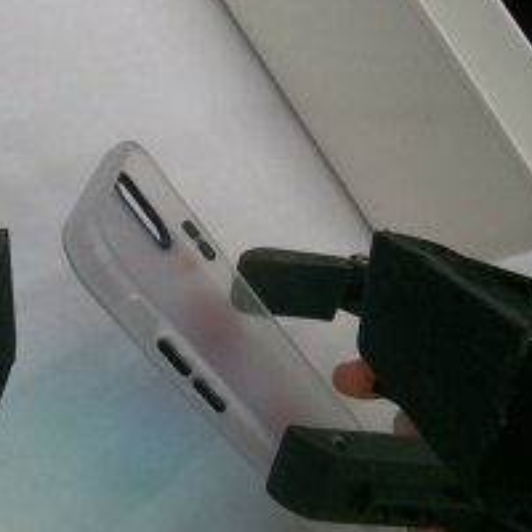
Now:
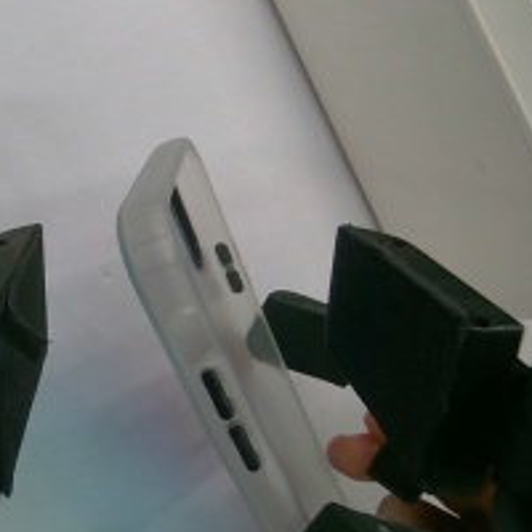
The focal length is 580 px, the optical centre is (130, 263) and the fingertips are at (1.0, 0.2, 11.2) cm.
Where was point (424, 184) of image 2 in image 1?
[378, 143]
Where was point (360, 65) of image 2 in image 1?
[303, 36]
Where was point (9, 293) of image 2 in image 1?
out of view
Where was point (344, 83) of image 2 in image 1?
[291, 56]
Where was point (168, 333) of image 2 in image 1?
[123, 318]
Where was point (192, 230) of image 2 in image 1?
[157, 215]
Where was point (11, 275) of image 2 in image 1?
out of view
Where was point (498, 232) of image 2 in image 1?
[454, 180]
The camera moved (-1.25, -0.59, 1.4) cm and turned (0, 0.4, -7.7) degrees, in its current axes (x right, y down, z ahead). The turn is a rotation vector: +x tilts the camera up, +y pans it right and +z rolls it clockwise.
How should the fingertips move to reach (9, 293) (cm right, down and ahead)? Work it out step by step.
Same point in image 1: out of view, so can't triangulate
Depth by eye: about 8.4 cm
Right of the camera = (x - centre x) * depth / focal length = (9 - 130) * 8.4 / 580 = -1.8 cm
Down from the camera = (y - centre y) * depth / focal length = (293 - 263) * 8.4 / 580 = 0.4 cm
Offset = (right, down, depth) - fingertips = (-1.8, 0.4, 8.4) - (1.0, 0.2, 11.2) = (-2.8, 0.2, -2.8) cm
If I closed now, would that point be between the fingertips? maybe
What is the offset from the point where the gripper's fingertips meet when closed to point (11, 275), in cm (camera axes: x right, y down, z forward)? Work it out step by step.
Same point in image 1: out of view, so can't triangulate
Depth by eye: about 8.7 cm
Right of the camera = (x - centre x) * depth / focal length = (11 - 130) * 8.7 / 580 = -1.8 cm
Down from the camera = (y - centre y) * depth / focal length = (275 - 263) * 8.7 / 580 = 0.2 cm
Offset = (right, down, depth) - fingertips = (-1.8, 0.2, 8.7) - (1.0, 0.2, 11.2) = (-2.8, 0.0, -2.5) cm
If I closed now, would that point be between the fingertips? maybe
